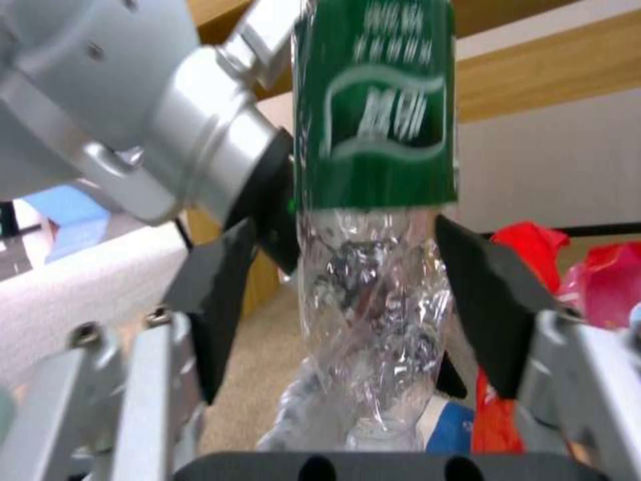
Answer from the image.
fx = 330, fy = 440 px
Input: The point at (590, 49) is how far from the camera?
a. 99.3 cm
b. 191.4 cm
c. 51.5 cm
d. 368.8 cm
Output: c.
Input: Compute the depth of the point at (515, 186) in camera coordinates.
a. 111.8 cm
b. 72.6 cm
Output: a.
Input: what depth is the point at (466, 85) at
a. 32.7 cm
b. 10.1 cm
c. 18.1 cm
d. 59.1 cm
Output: d.
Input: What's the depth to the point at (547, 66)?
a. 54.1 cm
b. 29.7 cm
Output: a.
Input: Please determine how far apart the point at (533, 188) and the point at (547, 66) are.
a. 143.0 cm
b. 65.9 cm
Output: b.
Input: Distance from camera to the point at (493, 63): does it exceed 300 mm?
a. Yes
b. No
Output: a.
